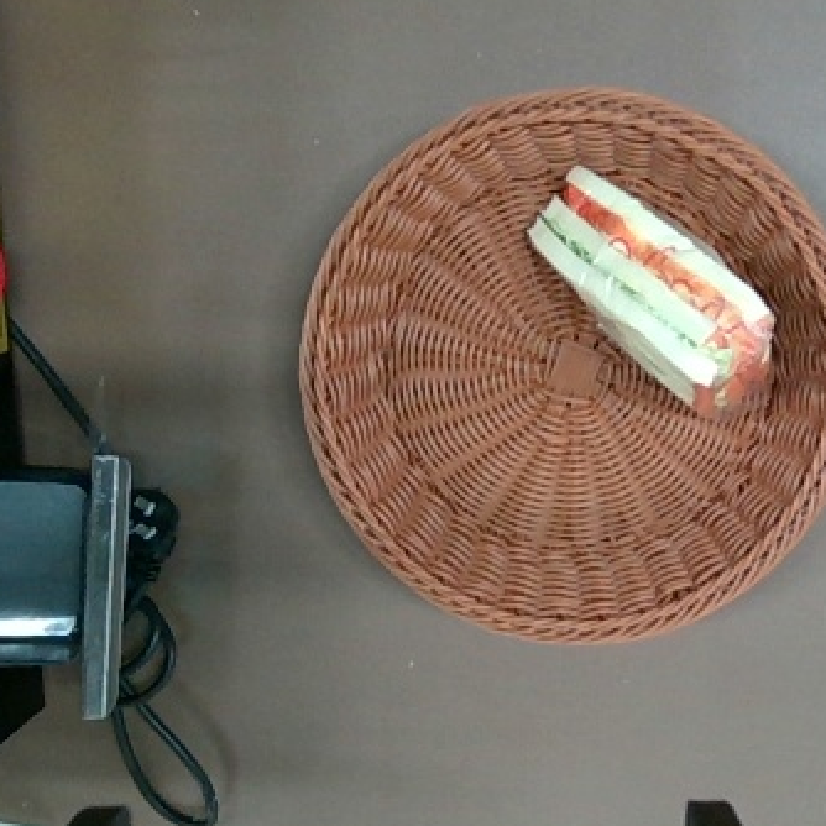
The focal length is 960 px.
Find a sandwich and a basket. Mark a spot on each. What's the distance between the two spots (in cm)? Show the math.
Sandwich: at (649, 293), depth ≈ 45.0 cm
Basket: at (466, 476), depth ≈ 56.0 cm
Difference in the image plane ≈ 13.0 cm
Depth difference = 56.0 - 45.0 = 11.0 cm
Straight-line distance = sqrt(difference in the image plane^2 + depth difference^2) = sqrt(13.0^2 + 11.0^2) = 17.0 cm
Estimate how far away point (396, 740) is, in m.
0.61
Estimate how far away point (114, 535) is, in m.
0.51
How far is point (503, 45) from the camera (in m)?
0.52
